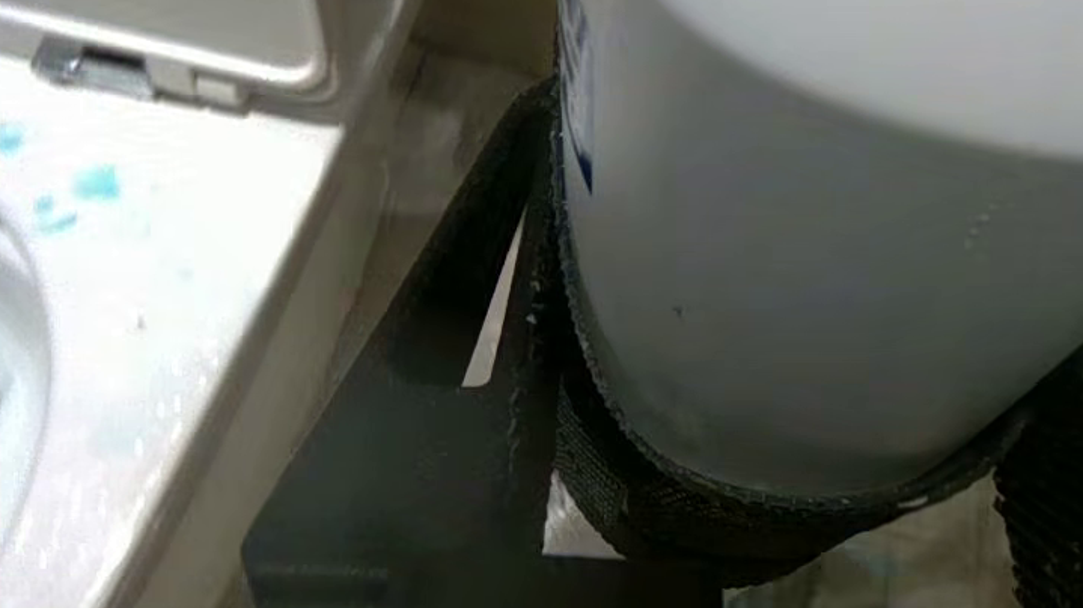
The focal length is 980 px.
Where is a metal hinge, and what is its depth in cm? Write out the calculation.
Position in the image: (70, 62)
Edge pixels: (34, 56), (244, 98)
Size in pixels = √((244 − 34)² + (98 − 56)²) = 214 px
True size ≈ 10.5 cm
Distance = focal length × true size / size in pixels = 980 × 10.5 / 214 = 48.1 cm
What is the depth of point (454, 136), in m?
0.967
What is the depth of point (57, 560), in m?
0.390
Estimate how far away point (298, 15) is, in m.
0.438
